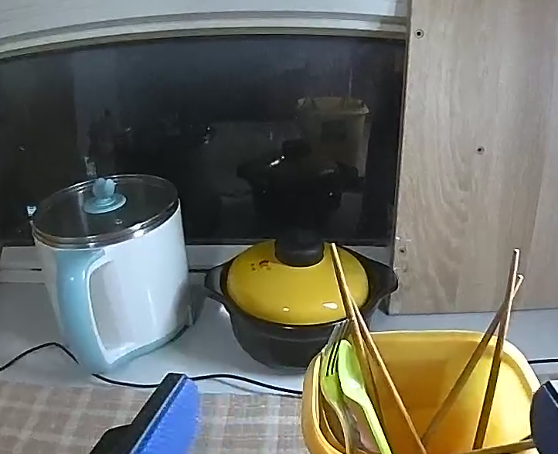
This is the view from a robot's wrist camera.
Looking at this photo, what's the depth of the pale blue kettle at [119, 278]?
The depth of the pale blue kettle at [119, 278] is 17.4 in.
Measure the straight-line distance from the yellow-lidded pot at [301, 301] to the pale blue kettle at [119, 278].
The straight-line distance between the yellow-lidded pot at [301, 301] and the pale blue kettle at [119, 278] is 7.0 in.
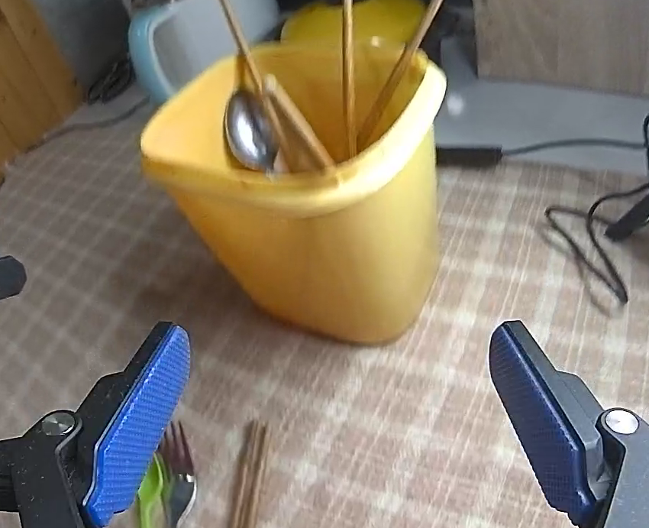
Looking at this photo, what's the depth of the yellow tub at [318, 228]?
The depth of the yellow tub at [318, 228] is 7.4 in.
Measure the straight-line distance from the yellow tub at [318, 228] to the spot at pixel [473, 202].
The straight-line distance between the yellow tub at [318, 228] and the spot at pixel [473, 202] is 7.2 in.
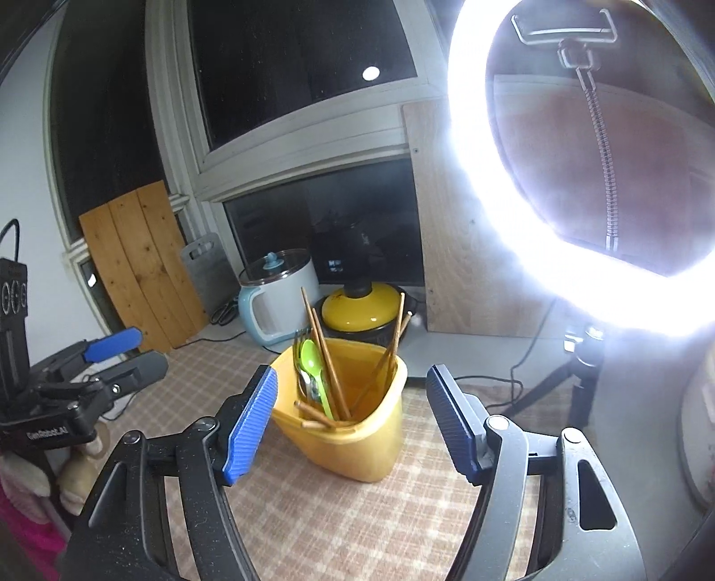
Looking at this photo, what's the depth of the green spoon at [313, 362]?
The depth of the green spoon at [313, 362] is 12.4 in.
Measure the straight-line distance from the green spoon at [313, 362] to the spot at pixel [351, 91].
The straight-line distance between the green spoon at [313, 362] and the spot at pixel [351, 91] is 18.5 in.
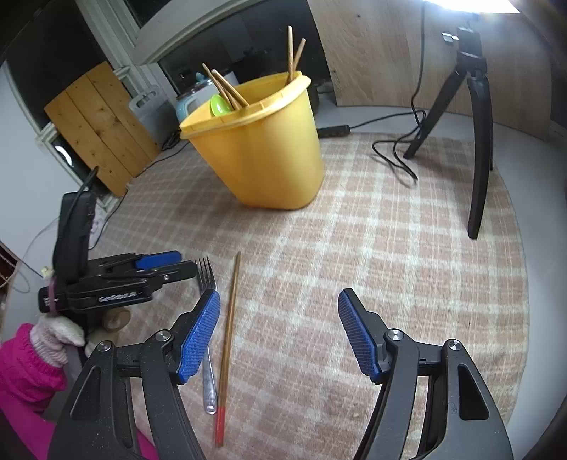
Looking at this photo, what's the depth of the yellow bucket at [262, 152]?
The depth of the yellow bucket at [262, 152] is 7.6 in.
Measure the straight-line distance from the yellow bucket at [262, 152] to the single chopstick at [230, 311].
The straight-line distance between the yellow bucket at [262, 152] and the single chopstick at [230, 311] is 6.4 in.
